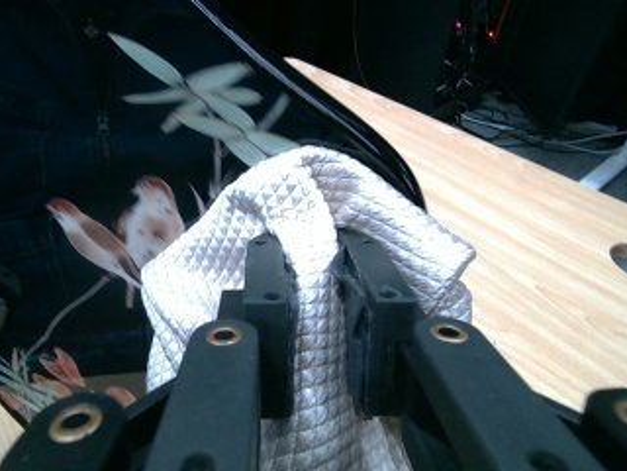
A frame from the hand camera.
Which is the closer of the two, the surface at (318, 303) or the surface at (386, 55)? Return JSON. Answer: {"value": "surface at (318, 303)"}
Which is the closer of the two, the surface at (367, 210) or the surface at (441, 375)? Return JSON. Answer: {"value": "surface at (441, 375)"}
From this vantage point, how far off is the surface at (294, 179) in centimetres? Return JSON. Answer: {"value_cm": 9.9}
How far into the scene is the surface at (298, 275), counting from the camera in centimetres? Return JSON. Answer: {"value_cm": 9.3}
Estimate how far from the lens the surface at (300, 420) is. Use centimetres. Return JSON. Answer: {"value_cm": 8.4}
